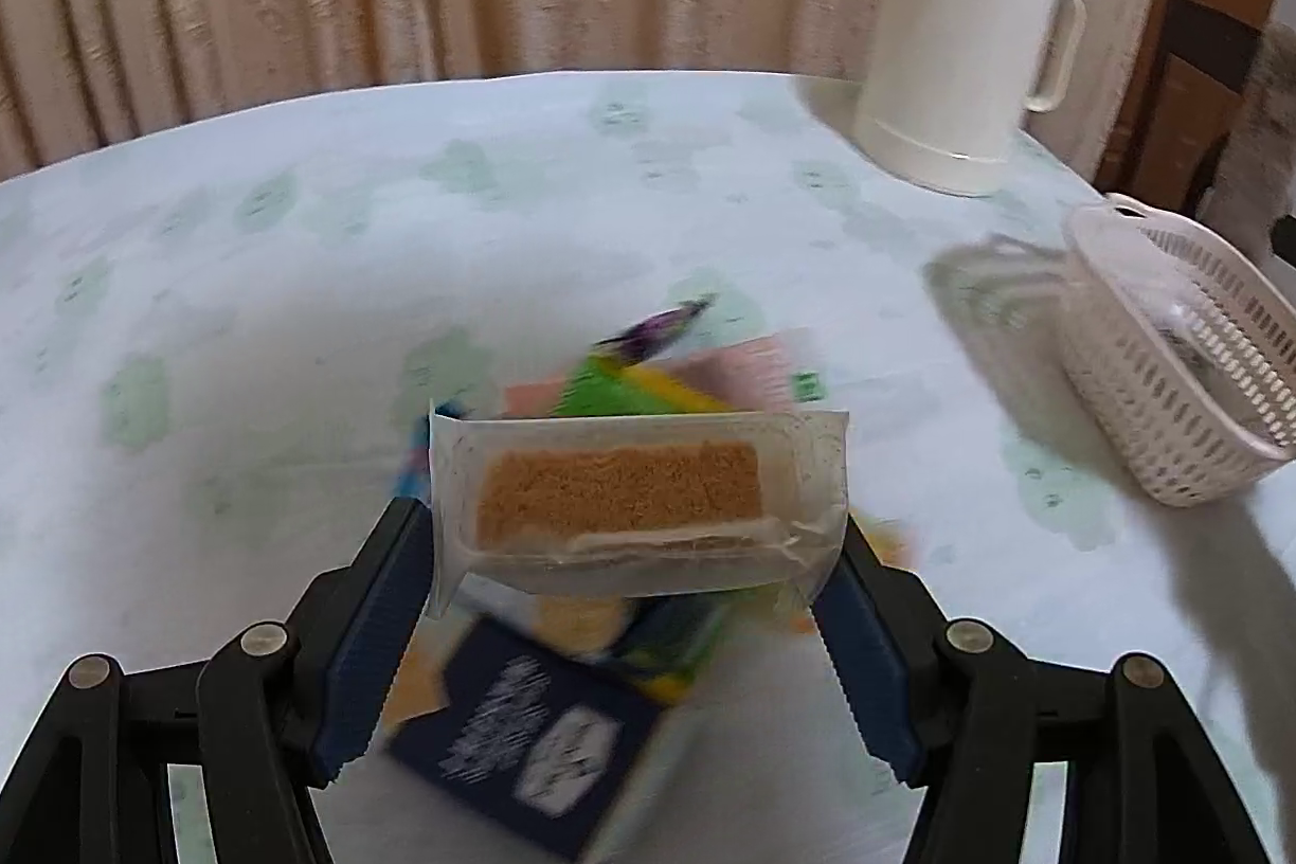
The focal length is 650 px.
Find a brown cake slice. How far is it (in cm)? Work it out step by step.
Location: (632, 499)
Edge pixels: (481, 499), (758, 476)
Size in the image = √((758 - 481)² + (499 - 476)²) = 278 px
Real size ≈ 4.6 cm
Depth = focal length · real size / size in the image = 650 · 4.6 / 278 = 10.8 cm
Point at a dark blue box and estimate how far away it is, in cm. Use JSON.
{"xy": [532, 748], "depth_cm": 14.3}
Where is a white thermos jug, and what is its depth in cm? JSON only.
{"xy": [971, 22], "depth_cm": 32.7}
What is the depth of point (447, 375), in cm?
26.2
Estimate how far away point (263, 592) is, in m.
0.184
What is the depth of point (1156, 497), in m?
0.204
